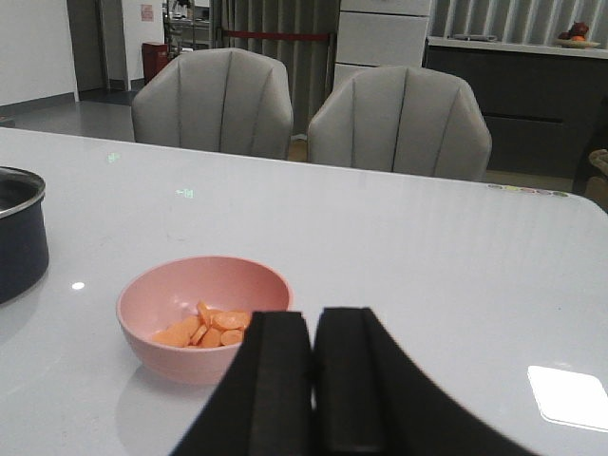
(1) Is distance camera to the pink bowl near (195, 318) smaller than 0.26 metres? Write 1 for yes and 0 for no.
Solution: 0
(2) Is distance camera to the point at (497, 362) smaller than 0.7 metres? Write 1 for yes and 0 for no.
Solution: 1
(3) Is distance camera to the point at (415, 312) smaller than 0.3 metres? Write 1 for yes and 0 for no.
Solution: 0
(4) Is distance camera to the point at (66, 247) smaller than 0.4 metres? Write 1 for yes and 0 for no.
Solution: 0
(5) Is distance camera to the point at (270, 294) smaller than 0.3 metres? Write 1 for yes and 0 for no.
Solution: 0
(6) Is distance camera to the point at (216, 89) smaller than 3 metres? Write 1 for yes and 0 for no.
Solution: 1
